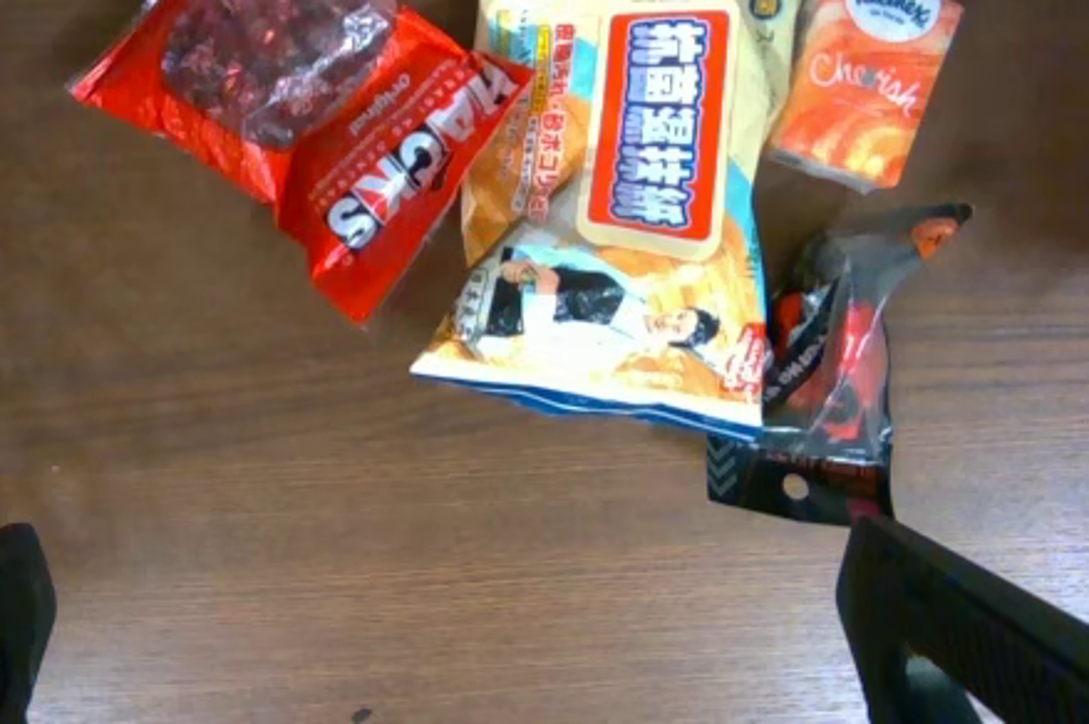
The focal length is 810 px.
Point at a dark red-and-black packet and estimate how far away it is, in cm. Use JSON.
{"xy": [809, 474], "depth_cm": 31.9}
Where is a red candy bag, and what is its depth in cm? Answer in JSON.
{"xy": [276, 65], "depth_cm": 30.0}
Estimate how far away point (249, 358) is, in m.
0.336
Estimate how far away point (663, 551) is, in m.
0.332
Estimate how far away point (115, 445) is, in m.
0.338
